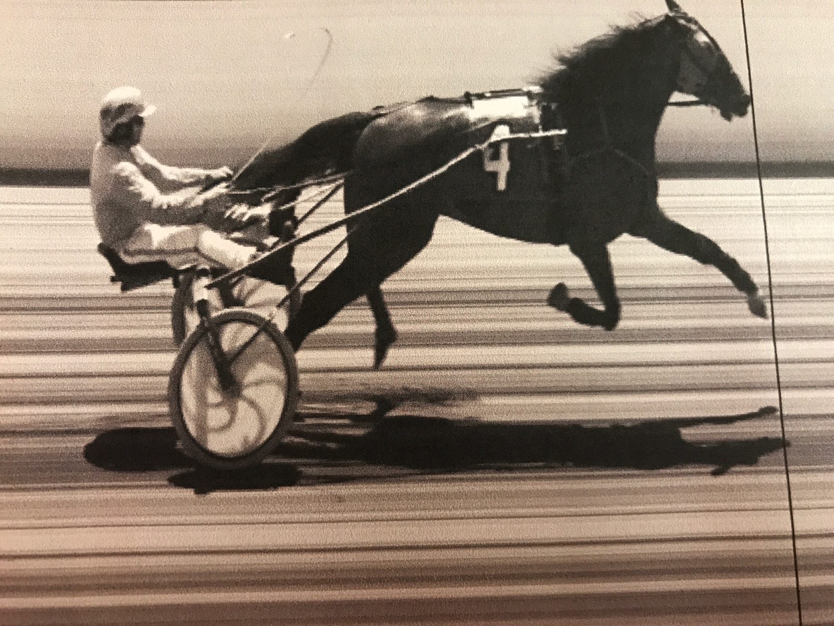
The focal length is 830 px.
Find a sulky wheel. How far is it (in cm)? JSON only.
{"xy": [243, 399], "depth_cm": 380.6}
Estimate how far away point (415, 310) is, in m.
3.863
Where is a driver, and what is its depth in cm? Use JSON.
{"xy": [158, 197], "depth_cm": 387.9}
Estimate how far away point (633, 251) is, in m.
3.948
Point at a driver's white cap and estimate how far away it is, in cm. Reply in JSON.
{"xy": [122, 108], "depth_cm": 394.2}
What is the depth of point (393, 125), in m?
3.972
